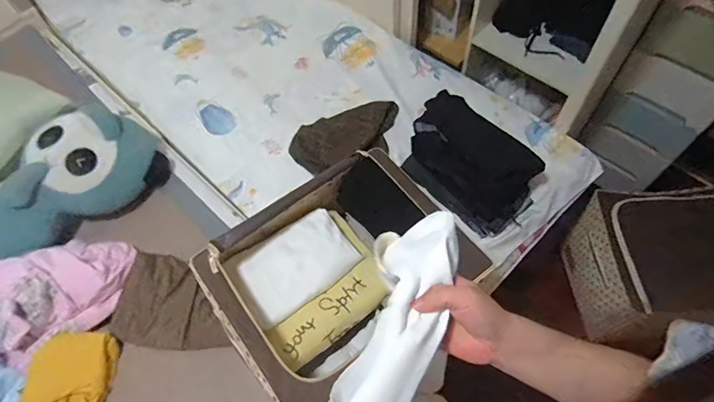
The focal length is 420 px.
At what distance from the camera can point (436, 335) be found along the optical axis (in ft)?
1.207

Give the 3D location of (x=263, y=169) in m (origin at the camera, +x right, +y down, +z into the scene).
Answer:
(-0.281, -0.093, 1.285)

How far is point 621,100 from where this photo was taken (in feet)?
4.372

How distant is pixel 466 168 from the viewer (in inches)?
45.38

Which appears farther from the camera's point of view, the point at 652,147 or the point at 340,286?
the point at 652,147

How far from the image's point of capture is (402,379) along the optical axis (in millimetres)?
351

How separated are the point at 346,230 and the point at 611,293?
2.780ft

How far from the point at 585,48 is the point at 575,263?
713mm

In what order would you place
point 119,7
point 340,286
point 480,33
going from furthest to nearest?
point 119,7
point 480,33
point 340,286

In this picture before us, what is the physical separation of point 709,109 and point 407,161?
951 millimetres

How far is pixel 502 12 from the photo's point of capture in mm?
1503

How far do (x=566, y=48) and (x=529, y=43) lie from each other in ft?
0.438

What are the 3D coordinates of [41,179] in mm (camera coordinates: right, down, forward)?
(-836, -55, 1155)

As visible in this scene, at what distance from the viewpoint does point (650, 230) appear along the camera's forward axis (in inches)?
52.32

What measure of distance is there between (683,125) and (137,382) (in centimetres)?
174.5

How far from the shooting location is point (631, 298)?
1156 millimetres

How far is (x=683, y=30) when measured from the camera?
1125mm

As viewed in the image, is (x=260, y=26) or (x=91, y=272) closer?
(x=91, y=272)

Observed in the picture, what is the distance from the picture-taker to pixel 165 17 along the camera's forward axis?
1.723m

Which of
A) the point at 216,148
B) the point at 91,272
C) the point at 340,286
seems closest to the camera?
the point at 340,286

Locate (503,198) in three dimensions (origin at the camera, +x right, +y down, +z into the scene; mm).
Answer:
(401, -7, 1130)

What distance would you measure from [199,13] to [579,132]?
1.558 m

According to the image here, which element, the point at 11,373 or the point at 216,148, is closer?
the point at 11,373
